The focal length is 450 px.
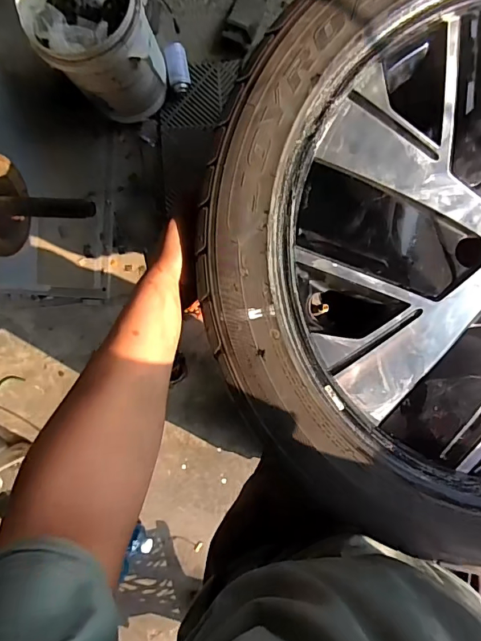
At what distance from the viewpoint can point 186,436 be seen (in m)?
1.410

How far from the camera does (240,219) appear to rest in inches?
17.72

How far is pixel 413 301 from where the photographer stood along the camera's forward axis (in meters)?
0.459

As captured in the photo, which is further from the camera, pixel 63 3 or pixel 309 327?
pixel 63 3

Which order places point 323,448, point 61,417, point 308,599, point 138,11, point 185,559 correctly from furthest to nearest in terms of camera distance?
point 185,559, point 138,11, point 323,448, point 61,417, point 308,599

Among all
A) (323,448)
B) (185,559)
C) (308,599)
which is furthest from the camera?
(185,559)

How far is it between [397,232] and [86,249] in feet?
3.621

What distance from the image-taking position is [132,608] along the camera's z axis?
57.23 inches

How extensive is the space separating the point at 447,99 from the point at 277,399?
1.147ft

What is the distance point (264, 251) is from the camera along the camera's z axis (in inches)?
17.62

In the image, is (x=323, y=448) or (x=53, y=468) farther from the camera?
(x=323, y=448)

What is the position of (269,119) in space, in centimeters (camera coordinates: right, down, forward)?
(3.1, -19.5, 44.3)

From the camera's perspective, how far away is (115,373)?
421 mm

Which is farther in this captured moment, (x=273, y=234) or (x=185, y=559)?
(x=185, y=559)

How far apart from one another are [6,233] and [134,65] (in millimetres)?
620

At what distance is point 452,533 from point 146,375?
341 millimetres

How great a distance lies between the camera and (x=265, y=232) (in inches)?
17.60

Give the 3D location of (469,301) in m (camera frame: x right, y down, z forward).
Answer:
(0.242, -0.020, 0.458)

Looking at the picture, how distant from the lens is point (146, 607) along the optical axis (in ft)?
4.684

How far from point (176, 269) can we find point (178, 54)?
3.708ft

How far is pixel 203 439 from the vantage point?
1.409 meters

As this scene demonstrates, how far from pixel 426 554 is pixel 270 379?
247 mm

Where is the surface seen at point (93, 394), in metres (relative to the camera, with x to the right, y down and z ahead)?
(-0.127, 0.065, 0.409)
